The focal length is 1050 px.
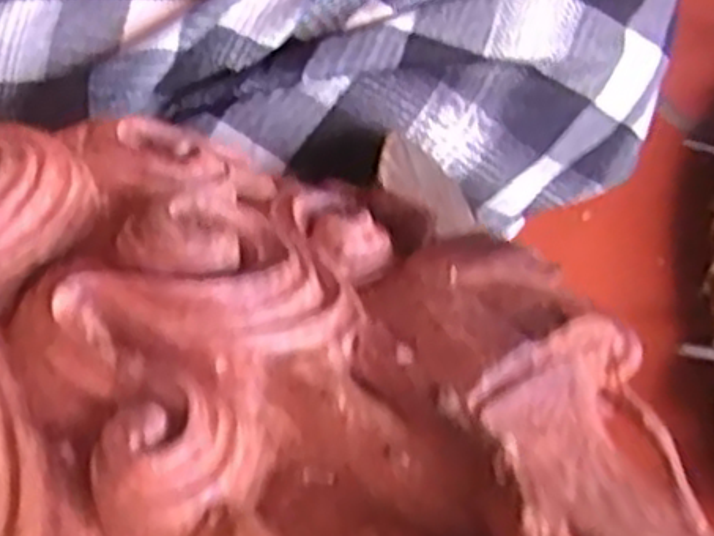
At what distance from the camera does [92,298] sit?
0.667 ft

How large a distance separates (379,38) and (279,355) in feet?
0.665

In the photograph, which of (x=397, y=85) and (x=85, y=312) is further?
(x=397, y=85)

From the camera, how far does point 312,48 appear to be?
380mm

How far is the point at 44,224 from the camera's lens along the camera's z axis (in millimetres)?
222

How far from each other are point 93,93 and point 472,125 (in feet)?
0.459

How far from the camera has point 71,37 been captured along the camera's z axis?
1.247 ft

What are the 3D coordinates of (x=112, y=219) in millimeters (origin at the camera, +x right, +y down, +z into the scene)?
(-55, -11, 232)

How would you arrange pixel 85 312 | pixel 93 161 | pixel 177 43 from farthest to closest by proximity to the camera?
pixel 177 43 > pixel 93 161 > pixel 85 312

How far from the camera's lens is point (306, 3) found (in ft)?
1.245

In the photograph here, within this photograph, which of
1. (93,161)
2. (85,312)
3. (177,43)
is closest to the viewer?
(85,312)

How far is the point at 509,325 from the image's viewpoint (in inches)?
8.75

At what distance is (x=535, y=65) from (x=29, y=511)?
0.902ft

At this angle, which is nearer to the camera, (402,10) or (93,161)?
(93,161)

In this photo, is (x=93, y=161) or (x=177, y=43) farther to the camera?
(x=177, y=43)

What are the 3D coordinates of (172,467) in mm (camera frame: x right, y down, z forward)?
(-31, 33, 175)

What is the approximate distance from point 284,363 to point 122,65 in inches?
7.97

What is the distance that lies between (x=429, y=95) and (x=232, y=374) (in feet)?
0.693

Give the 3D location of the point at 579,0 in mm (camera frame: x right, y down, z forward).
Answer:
(82, -99, 386)

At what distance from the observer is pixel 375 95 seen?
0.383 meters

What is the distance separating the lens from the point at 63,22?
1.244 feet

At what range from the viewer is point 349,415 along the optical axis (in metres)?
0.191

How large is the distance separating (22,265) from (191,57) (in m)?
0.187
